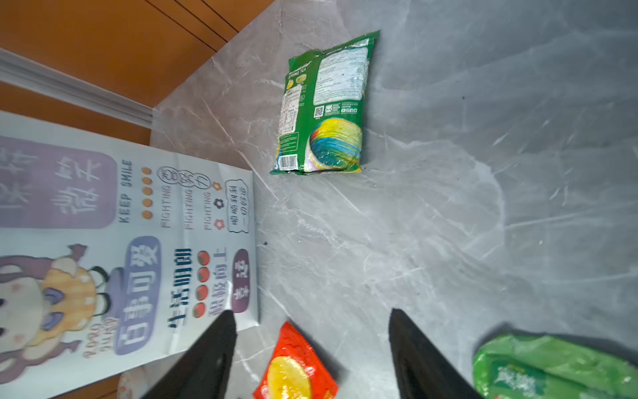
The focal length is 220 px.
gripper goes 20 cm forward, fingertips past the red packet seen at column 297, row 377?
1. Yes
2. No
1
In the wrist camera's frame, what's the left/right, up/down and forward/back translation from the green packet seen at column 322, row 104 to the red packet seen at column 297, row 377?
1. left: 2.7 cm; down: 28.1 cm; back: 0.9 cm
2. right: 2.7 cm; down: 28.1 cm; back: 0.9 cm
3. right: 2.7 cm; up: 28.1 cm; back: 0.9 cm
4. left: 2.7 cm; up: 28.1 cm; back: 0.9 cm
1
